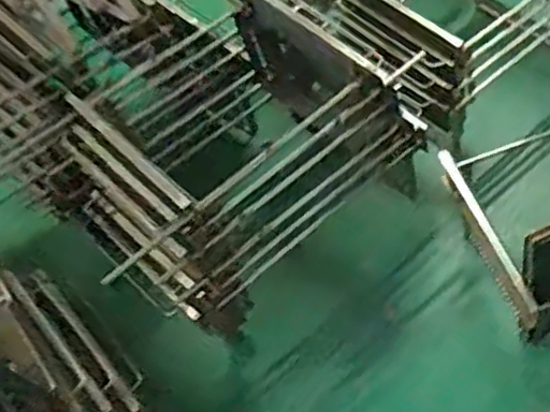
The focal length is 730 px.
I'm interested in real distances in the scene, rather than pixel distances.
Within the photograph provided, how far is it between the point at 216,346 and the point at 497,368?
2.084 ft

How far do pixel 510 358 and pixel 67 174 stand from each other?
106.3cm

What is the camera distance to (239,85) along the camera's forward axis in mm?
1896

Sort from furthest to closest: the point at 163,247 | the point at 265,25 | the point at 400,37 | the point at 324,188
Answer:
1. the point at 400,37
2. the point at 265,25
3. the point at 324,188
4. the point at 163,247

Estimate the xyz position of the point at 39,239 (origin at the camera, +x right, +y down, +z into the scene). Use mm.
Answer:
(-516, 79, 1834)

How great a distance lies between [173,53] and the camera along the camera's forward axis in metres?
1.728

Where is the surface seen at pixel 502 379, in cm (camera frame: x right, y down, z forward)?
(48.0, 37.3, 148.7)

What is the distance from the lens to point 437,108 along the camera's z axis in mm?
1776

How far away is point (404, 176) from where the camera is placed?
1.846 meters

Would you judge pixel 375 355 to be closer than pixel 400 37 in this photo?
Yes

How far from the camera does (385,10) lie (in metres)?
2.065

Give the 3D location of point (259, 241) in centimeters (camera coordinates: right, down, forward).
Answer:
(-2.6, 7.6, 156.5)

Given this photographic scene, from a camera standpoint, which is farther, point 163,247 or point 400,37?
point 400,37

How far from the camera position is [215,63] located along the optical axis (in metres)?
1.809

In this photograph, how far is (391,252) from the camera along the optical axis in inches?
69.97

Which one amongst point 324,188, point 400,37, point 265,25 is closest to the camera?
point 324,188

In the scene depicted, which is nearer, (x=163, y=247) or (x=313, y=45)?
(x=163, y=247)

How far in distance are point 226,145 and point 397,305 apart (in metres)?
0.629

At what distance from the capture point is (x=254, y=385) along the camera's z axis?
66.19 inches

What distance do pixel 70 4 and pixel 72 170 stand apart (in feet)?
1.493

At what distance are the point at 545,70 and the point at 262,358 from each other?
1.139 metres

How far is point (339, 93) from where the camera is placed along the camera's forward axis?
149.5 centimetres

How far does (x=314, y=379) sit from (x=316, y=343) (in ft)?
0.266
